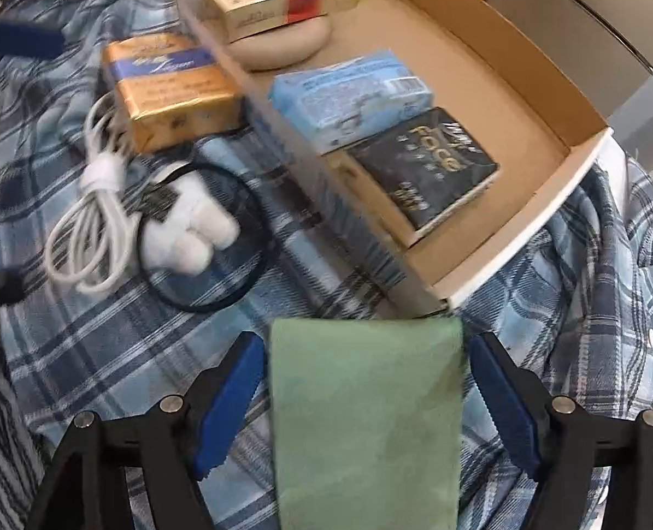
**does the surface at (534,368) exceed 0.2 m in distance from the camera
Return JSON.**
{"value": false}

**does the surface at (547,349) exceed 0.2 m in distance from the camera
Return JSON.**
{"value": false}

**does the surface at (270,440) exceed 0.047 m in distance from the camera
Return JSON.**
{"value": true}

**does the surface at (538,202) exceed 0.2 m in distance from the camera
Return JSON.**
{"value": false}

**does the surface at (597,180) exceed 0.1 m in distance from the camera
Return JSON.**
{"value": true}

